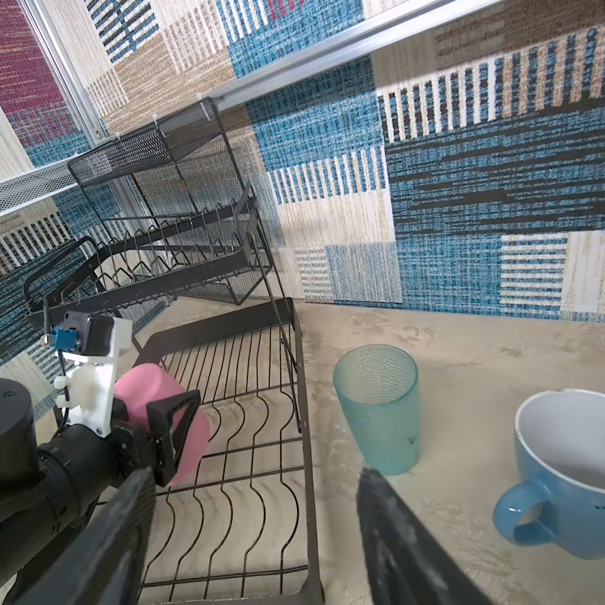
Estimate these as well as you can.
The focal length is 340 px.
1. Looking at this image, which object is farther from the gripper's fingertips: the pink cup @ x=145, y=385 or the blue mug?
the blue mug
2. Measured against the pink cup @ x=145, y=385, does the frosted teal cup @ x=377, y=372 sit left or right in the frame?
right
